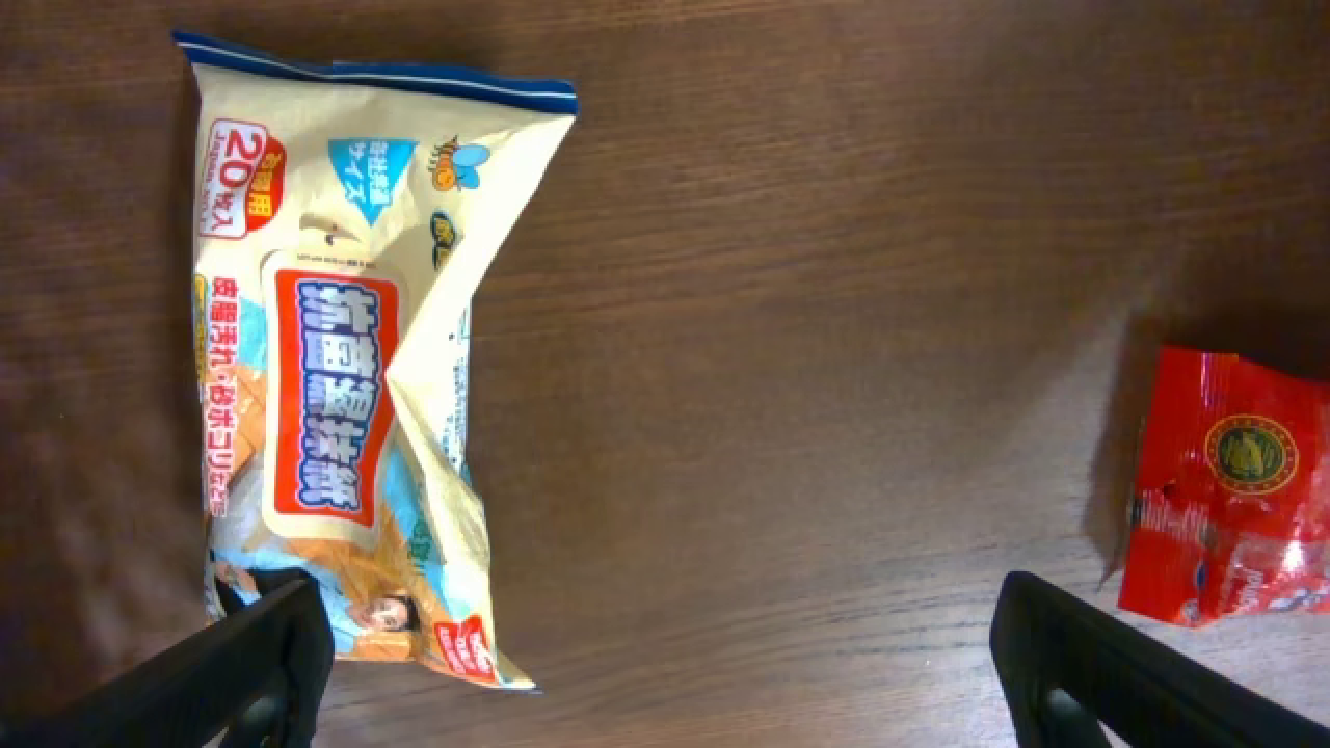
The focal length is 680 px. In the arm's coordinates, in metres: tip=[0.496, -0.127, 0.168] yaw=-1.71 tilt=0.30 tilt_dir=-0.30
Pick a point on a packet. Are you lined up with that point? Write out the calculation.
Packet: pixel (1231, 510)
Going straight down, the gripper lands at: (642, 388)
Error right in the picture ≈ 0.231 m
Error up in the picture ≈ -0.042 m
Picture right, in the arm's axes = (cos(yaw), sin(yaw)) = (cos(-1.71), sin(-1.71)) = (-0.139, -0.990)
Picture up, in the arm's axes = (-sin(yaw), cos(yaw)) = (0.990, -0.139)
Move = error right × picture right + error up × picture up = 0.231 × (-0.139, -0.990) + (-0.042) × (0.990, -0.139) = (-0.074, -0.223) m
New position = tip + move = (0.496, -0.127) + (-0.074, -0.223) = (0.422, -0.350) m
Distance to move = √((-0.074)² + (-0.223)²) = 0.235 m
Lined up (within 0.02 m)? 0.235 ≥ 0.02, so no
